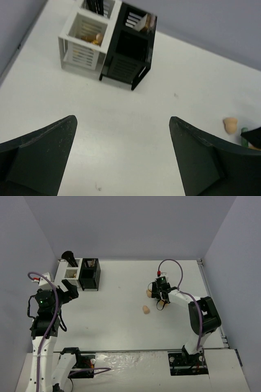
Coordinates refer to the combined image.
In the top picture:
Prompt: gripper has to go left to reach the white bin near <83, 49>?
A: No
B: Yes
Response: B

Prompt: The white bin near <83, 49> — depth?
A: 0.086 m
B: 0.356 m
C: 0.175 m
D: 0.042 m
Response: B

